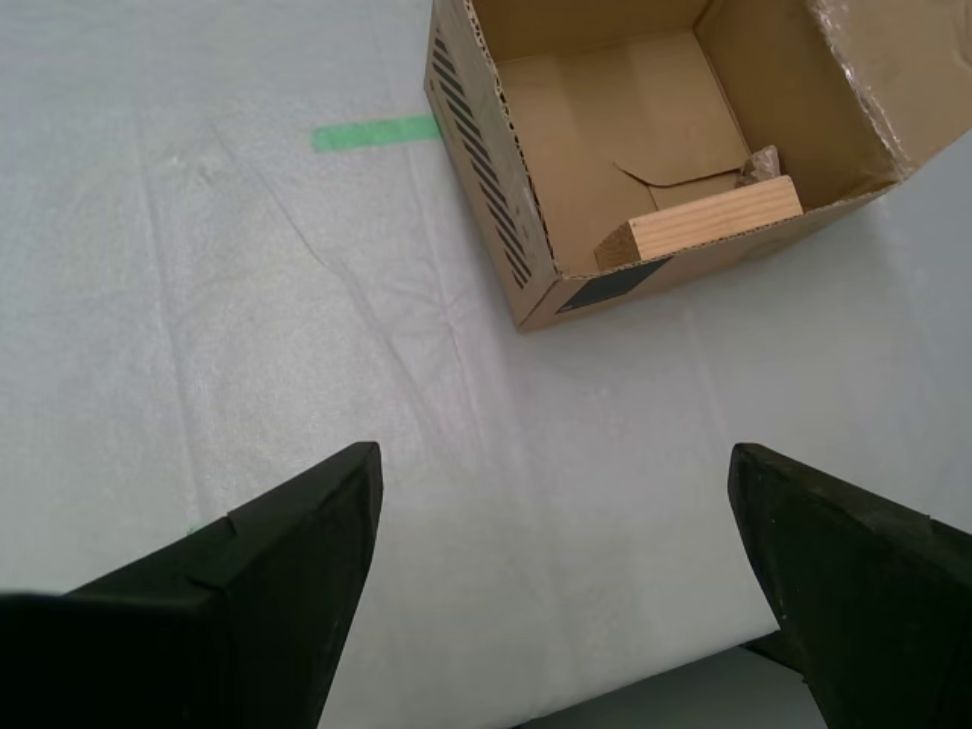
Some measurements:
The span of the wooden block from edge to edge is 24mm.
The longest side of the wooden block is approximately 124mm.
